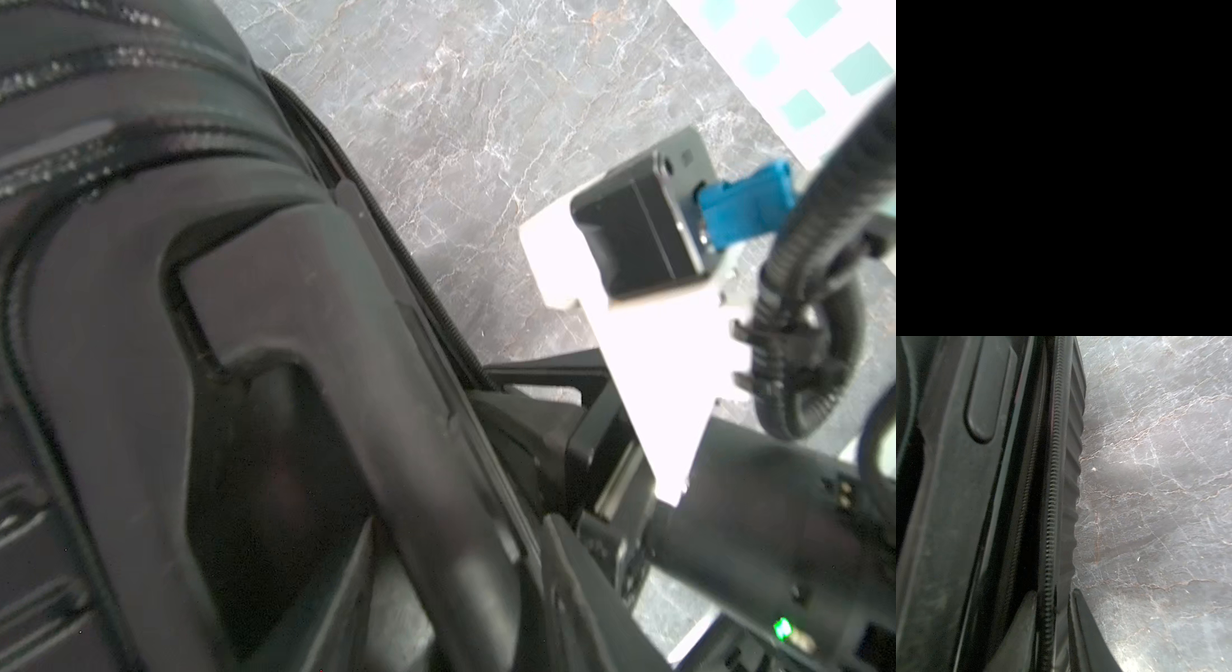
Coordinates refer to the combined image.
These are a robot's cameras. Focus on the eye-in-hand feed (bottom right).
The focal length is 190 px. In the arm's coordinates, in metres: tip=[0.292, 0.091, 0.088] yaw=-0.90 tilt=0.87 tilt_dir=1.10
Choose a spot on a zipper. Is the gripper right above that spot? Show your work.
Zipper: pixel (1052, 510)
Where the gripper would land: (1055, 607)
Offset right in the image ≈ 0.008 m
Offset up in the image ≈ 0.042 m
Image right, in the arm's axes = (cos(yaw), sin(yaw)) = (cos(-0.90), sin(-0.90)) = (0.622, -0.783)
Image up, in the arm's axes = (-sin(yaw), cos(yaw)) = (0.783, 0.622)
Move = offset right × image right + offset up × image up = 0.008 × (0.622, -0.783) + 0.042 × (0.783, 0.622) = (0.038, 0.020) m
Goal = tip + move = (0.292, 0.091) + (0.038, 0.020) = (0.330, 0.111) m
Length of the move = √(0.038² + 0.020²) = 0.043 m
Lined up (within 0.02 m)? 0.043 ≥ 0.02, so no
